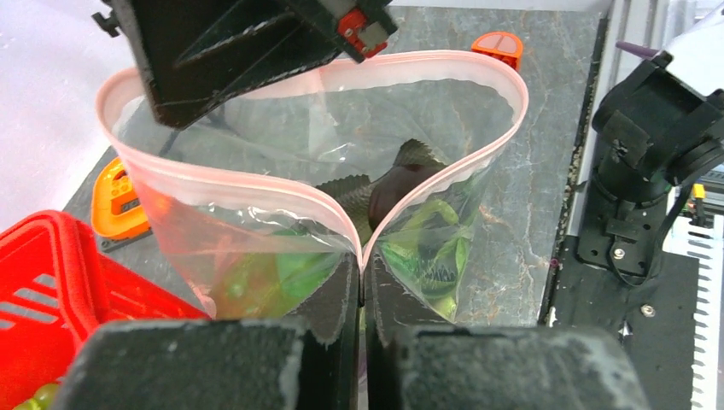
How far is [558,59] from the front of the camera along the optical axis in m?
0.48

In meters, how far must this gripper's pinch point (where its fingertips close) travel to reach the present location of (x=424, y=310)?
0.07

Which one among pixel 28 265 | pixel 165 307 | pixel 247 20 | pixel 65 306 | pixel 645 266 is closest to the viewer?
pixel 247 20

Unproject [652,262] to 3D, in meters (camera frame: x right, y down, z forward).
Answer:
(0.266, 0.053, 0.341)

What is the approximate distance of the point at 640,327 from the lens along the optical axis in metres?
0.33

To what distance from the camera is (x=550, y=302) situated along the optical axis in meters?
0.36

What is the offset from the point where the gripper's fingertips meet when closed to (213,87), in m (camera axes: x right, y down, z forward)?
(-0.053, -0.060, -0.020)

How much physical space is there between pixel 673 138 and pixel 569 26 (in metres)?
0.32

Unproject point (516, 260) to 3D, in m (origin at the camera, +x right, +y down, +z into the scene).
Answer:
(0.154, 0.057, 0.381)

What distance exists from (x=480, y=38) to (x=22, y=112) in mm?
665

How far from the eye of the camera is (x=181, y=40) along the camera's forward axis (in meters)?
0.11

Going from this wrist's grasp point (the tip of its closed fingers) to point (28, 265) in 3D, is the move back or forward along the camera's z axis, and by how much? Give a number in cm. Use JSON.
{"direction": "forward", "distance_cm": 9.1}

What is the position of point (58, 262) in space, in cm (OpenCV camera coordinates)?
(-17.3, 3.2, 20.4)

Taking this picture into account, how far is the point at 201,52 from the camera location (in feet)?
0.38

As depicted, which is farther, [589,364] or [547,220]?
[547,220]

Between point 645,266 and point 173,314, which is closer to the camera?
point 173,314

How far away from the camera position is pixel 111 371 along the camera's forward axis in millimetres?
31

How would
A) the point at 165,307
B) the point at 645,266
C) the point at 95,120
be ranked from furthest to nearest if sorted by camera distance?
the point at 95,120 → the point at 645,266 → the point at 165,307

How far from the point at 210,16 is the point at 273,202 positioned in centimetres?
6.1

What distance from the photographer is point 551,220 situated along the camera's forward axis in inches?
15.38

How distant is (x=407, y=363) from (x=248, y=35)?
11.4cm

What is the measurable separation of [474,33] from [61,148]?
673 mm

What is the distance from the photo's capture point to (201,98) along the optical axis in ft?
0.43

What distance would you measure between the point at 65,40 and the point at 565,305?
2.542 ft

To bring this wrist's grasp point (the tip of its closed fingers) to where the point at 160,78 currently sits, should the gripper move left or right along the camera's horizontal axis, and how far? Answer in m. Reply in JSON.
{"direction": "left", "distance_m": 0.065}

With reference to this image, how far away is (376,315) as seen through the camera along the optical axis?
3.11 inches

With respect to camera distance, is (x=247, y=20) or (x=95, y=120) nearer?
(x=247, y=20)
